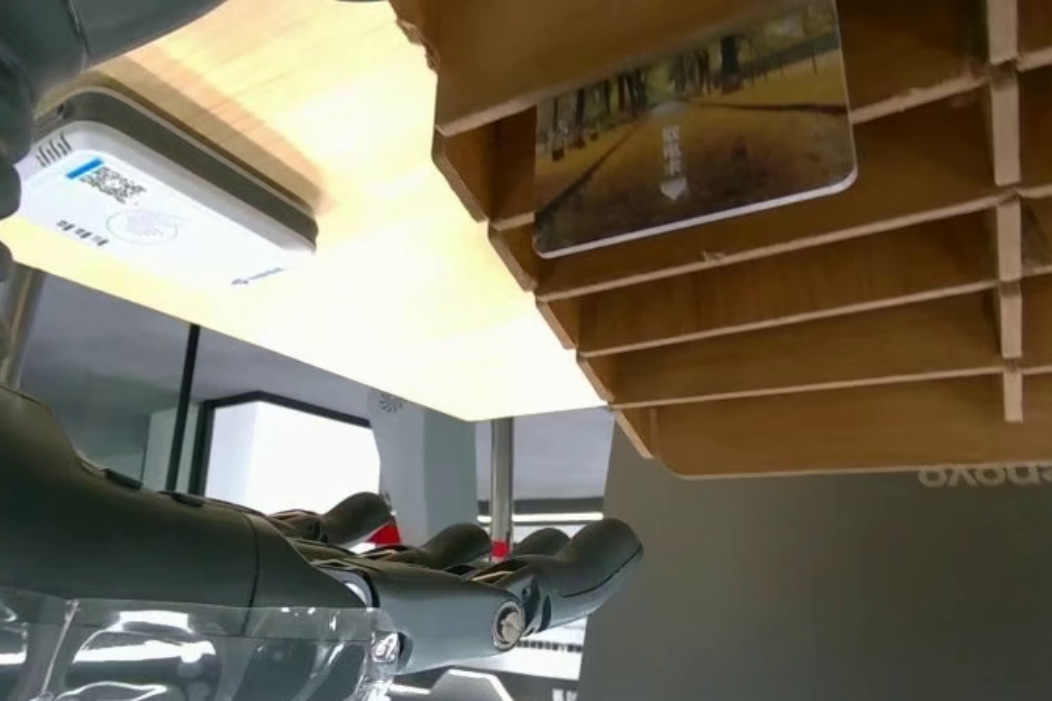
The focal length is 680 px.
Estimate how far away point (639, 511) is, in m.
0.361
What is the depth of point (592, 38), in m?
0.136
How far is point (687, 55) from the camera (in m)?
0.126
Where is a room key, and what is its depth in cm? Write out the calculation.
Position in the image: (695, 135)
Edge pixels: (534, 162), (846, 90)
Apparent size = sqrt((846 - 534)^2 + (162 - 90)^2) = 320 px
Real size: about 5.6 cm
Distance from the camera = focal length * real size / apparent size = 680 * 5.6 / 320 = 11.9 cm
